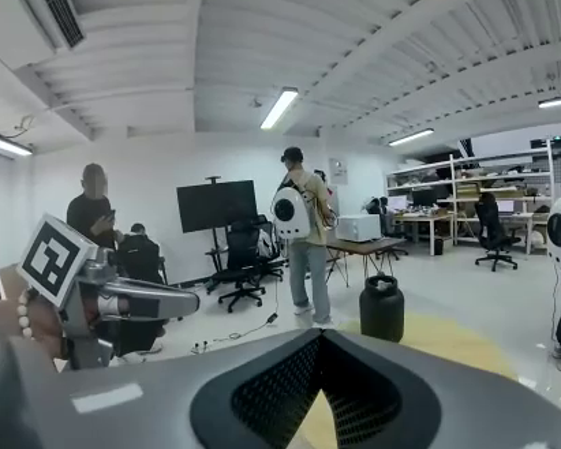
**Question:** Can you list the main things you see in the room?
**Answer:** People, office chairs, a large screen, desks, shelves, a dark canister

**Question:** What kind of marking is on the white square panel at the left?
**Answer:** It has a black-and-white blocky square marker, like a fiducial tag.

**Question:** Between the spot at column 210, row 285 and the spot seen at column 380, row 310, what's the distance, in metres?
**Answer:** About 3.30 meters.

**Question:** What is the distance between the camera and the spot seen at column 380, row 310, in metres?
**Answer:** About 0.47 meters.

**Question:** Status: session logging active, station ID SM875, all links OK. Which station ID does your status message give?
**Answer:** The station ID is SM875.

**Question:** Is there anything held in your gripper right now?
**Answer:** No, the gripper's jaws look empty.

